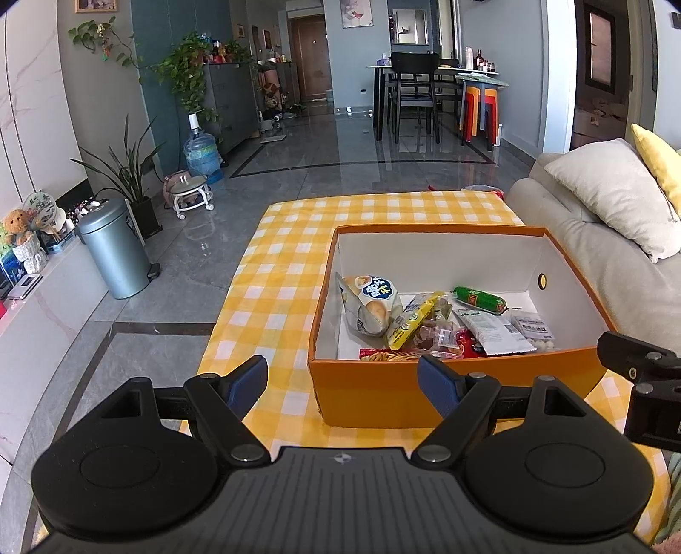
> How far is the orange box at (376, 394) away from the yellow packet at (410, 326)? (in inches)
It comes to 3.6 in.
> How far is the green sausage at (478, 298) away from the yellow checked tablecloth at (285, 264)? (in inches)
It comes to 12.4 in.
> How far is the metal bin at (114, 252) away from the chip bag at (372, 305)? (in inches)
It comes to 47.5 in.
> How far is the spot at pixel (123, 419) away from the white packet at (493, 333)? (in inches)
It comes to 13.6 in.
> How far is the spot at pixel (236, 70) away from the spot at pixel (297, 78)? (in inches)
It comes to 105.2 in.
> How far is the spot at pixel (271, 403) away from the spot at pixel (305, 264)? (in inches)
It comes to 10.2 in.
